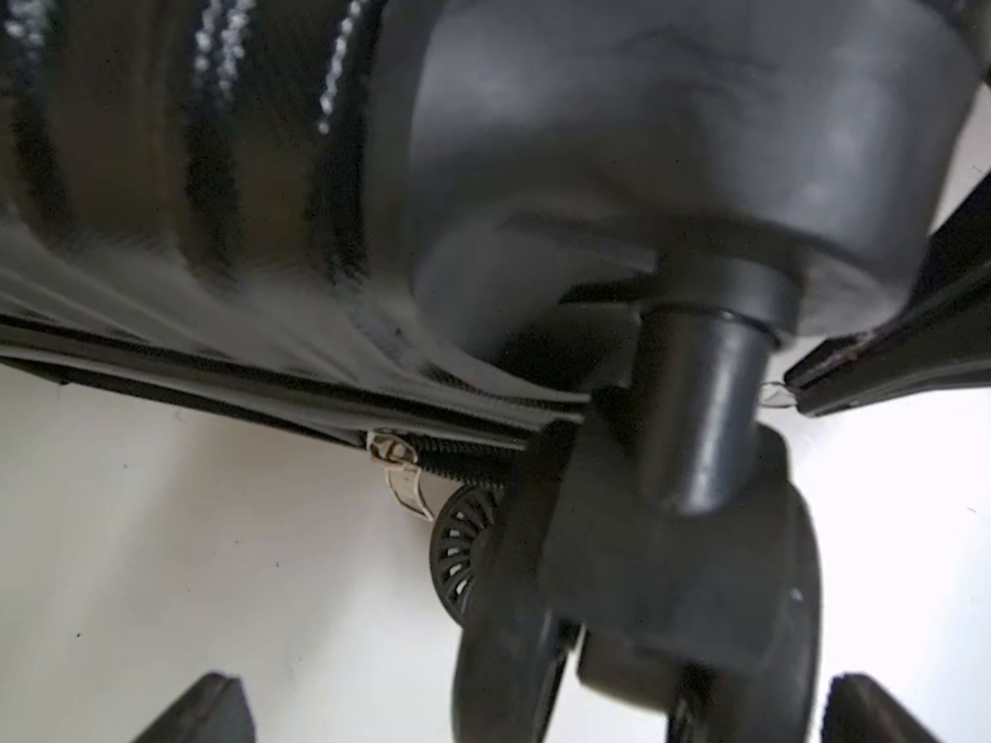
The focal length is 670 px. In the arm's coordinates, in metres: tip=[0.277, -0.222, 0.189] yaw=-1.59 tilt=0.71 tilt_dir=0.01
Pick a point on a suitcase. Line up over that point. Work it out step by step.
Suitcase: pixel (403, 90)
Spot straight below the gripper: (535, 705)
Gap right in the picture: about -0.011 m
Gap up in the picture: about 0.063 m
Picture right, in the arm's axes = (cos(yaw), sin(yaw)) = (cos(-1.59), sin(-1.59)) = (-0.019, -1.000)
Picture up, in the arm's axes = (-sin(yaw), cos(yaw)) = (1.000, -0.019)
Move = gap right * picture right + gap up * picture up = -0.011 * (-0.019, -1.000) + 0.063 * (1.000, -0.019) = (0.063, 0.010) m
New position = tip + move = (0.277, -0.222) + (0.063, 0.010) = (0.340, -0.212) m
Length of the move = sqrt(0.063^2 + 0.010^2) = 0.064 m
Lined up already (within 0.02 m)? 0.064 >= 0.02, so no
